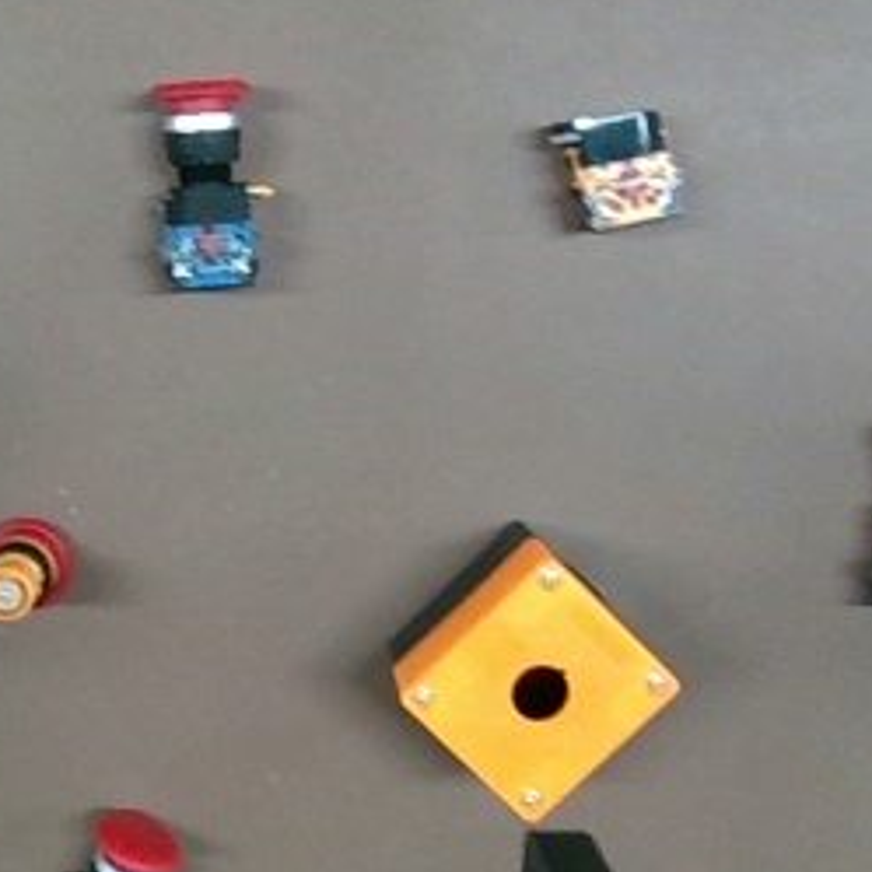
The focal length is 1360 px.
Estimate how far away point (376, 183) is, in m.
0.526
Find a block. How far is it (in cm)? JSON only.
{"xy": [520, 670], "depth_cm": 49.3}
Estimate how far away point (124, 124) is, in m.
0.524
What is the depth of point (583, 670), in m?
0.493
